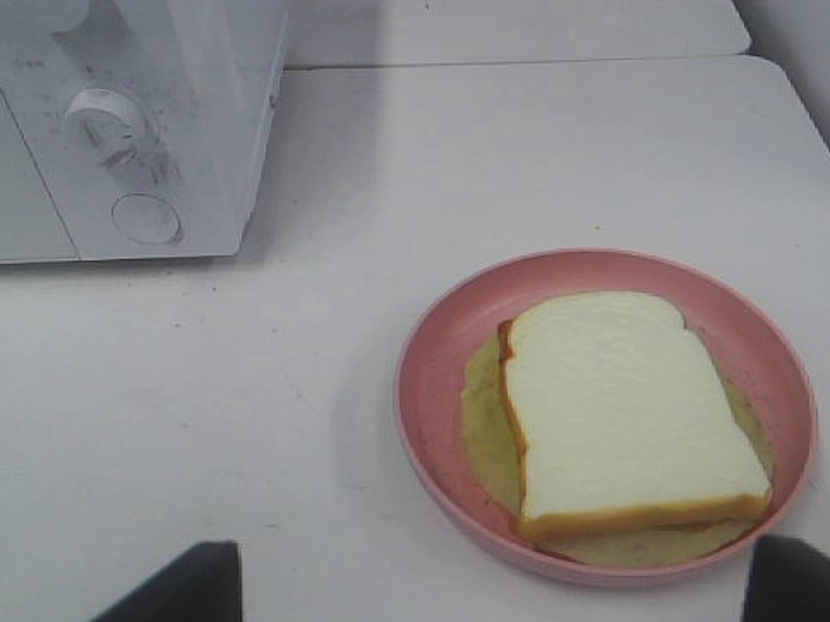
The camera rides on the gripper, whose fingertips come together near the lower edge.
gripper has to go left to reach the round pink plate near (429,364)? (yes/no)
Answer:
yes
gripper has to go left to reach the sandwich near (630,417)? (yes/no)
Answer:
no
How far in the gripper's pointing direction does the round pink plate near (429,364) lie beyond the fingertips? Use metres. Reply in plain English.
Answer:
To be level with the round pink plate near (429,364), the gripper must still advance 0.323 m.
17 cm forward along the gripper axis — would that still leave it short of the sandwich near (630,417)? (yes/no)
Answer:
yes
